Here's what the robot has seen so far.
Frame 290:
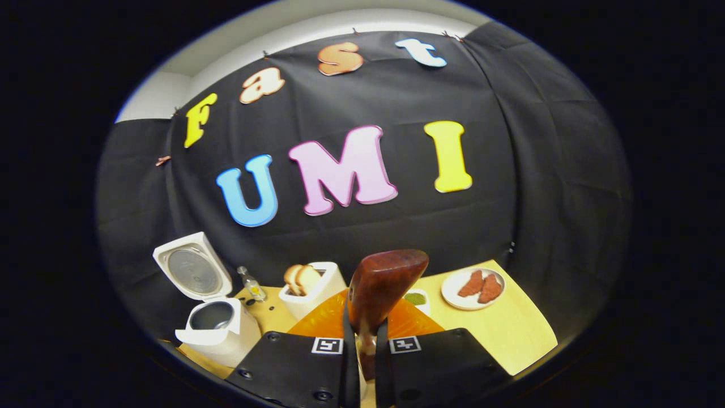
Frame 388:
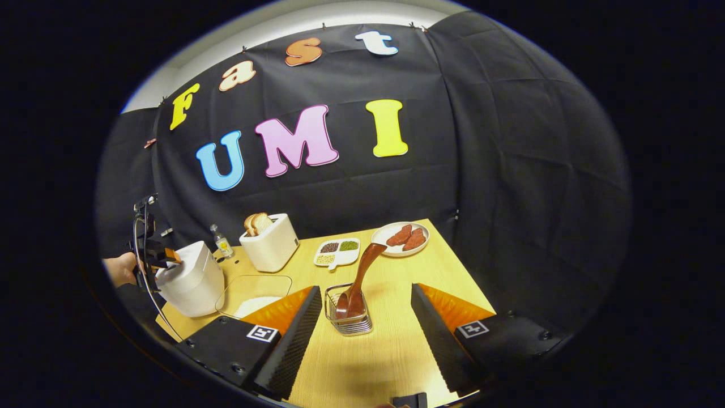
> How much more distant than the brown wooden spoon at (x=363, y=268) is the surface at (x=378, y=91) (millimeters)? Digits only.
391
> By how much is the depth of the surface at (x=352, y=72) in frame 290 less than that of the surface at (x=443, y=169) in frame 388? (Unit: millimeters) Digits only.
275
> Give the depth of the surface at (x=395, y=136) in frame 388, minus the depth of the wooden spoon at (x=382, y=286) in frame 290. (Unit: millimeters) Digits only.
703
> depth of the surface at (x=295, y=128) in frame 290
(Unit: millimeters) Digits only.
620
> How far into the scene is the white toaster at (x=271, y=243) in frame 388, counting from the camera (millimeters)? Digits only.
559
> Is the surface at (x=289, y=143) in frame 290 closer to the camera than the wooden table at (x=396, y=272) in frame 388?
No.
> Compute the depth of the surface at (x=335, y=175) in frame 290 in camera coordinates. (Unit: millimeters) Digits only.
654
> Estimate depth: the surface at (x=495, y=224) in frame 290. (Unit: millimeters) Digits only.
677
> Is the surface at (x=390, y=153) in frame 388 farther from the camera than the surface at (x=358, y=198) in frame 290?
Yes.
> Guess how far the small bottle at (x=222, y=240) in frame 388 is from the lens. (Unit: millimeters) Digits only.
654
